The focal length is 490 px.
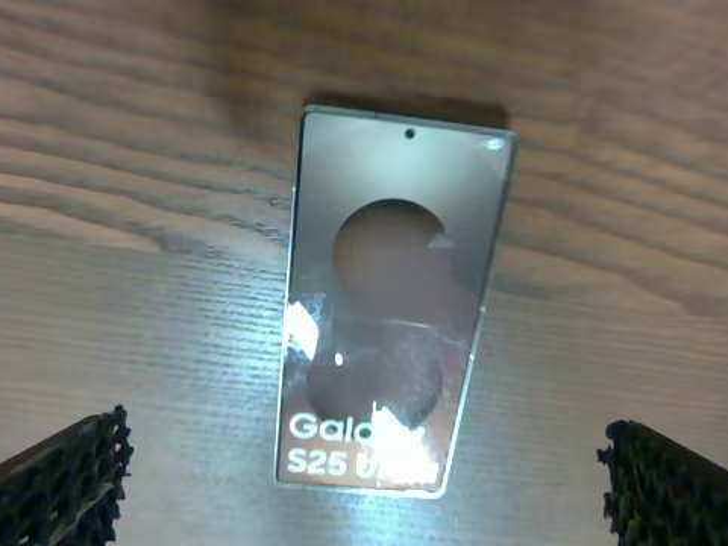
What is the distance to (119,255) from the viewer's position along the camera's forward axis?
190mm

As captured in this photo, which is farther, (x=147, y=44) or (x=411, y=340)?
(x=411, y=340)

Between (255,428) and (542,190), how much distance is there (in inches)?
6.19

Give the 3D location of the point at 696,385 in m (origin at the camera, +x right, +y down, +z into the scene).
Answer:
(0.156, 0.053, 0.223)

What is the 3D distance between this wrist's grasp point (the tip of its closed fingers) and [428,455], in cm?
13.2

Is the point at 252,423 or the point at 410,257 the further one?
the point at 252,423

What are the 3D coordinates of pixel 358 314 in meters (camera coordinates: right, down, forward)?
(-0.002, 0.016, 0.194)

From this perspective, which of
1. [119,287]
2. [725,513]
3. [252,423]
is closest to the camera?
[725,513]

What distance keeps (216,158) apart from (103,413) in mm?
121

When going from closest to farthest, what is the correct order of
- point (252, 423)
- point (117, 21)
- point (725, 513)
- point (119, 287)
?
point (725, 513) → point (117, 21) → point (119, 287) → point (252, 423)

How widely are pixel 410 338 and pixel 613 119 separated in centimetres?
11.4

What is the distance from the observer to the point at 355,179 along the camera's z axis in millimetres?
174

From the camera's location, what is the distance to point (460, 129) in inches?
6.67

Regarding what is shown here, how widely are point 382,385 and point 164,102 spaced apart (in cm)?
13.4

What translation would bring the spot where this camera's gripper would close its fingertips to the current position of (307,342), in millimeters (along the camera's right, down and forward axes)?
(-24, -7, 101)

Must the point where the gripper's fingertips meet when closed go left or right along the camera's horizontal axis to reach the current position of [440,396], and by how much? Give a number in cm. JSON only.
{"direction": "right", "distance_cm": 3.0}

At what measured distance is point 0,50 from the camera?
165mm

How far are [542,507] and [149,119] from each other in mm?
247

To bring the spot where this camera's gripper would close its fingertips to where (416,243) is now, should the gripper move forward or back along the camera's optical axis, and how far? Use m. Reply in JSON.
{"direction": "forward", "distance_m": 0.089}

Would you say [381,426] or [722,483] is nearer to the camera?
[722,483]

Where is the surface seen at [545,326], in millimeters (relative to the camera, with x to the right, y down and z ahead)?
(78, 23, 209)

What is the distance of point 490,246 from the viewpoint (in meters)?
0.184

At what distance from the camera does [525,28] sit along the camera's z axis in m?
0.170

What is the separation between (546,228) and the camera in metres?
0.194

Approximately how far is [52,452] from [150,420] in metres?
0.148

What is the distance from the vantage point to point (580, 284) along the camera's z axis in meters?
0.203

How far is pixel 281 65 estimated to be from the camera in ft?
0.558
